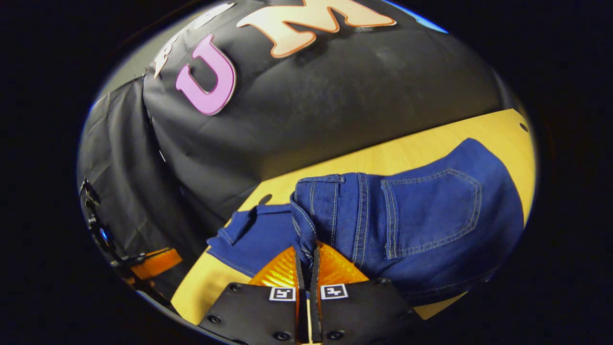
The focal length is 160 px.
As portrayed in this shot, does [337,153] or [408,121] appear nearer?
[408,121]

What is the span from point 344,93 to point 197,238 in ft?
2.839

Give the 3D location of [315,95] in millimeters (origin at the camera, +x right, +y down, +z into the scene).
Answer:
(20, -225, 330)

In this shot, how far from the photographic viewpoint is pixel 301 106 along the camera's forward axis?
0.356 meters

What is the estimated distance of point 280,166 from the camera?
51.4 centimetres

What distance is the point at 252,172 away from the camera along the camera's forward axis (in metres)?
0.558

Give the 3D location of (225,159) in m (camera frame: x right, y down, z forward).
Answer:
(-0.319, -0.075, 0.534)

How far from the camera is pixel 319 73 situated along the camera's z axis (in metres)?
0.288

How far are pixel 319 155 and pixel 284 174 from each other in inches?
7.03

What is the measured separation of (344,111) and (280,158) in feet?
0.857

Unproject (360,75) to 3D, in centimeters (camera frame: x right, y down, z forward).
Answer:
(12.4, -26.5, 26.8)

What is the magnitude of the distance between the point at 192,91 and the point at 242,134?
1.015 ft

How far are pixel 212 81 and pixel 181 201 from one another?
693 mm

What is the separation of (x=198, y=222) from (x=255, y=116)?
68.1 centimetres

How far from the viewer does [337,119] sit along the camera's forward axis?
1.181ft

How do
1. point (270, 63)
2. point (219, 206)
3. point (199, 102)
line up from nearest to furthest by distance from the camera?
point (270, 63) → point (199, 102) → point (219, 206)

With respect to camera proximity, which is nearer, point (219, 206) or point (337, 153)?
point (337, 153)

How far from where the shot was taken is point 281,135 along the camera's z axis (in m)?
0.431

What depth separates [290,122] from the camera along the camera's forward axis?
396 mm

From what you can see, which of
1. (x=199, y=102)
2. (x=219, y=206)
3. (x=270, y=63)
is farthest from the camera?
(x=219, y=206)

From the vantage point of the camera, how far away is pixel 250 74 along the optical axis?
31.3 centimetres

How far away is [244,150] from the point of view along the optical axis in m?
0.496
